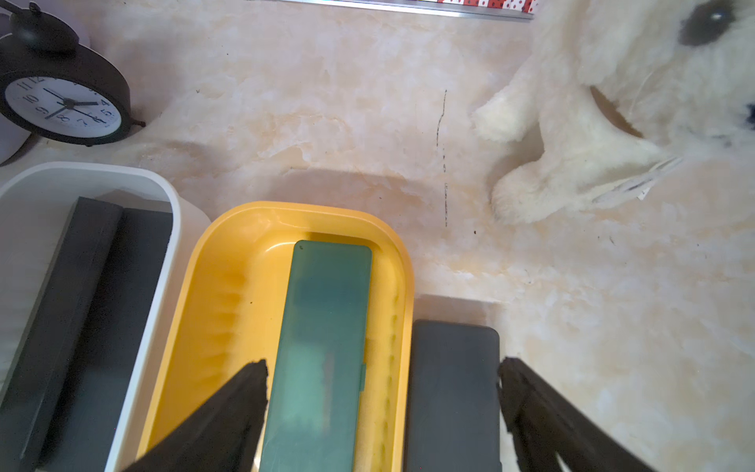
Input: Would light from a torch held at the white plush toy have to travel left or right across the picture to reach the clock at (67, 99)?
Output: left
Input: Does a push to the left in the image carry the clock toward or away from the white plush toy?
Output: away from
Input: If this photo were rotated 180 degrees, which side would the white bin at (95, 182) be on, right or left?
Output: right
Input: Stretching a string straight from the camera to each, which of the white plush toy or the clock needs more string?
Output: the clock
